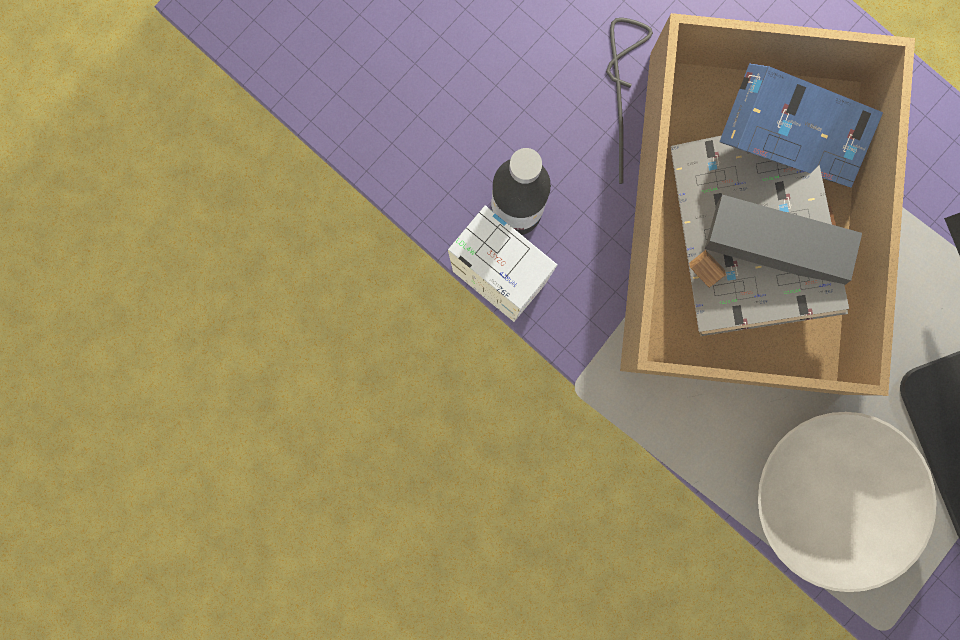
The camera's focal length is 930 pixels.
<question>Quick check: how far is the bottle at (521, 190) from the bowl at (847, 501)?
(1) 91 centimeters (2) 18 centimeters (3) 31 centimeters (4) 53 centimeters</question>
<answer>4</answer>
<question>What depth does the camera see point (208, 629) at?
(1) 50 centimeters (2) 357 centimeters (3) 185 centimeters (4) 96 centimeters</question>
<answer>3</answer>
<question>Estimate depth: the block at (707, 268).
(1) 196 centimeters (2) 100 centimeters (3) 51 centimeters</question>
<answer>2</answer>
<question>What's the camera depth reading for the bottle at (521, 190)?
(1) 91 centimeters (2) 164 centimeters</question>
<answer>1</answer>
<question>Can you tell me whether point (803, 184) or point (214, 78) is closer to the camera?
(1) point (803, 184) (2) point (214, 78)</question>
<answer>1</answer>
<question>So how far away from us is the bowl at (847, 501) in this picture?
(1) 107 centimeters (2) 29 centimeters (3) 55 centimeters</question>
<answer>1</answer>
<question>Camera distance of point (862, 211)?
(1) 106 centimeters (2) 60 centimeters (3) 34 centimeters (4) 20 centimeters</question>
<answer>1</answer>
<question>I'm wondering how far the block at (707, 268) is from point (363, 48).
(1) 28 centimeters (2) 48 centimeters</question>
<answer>2</answer>
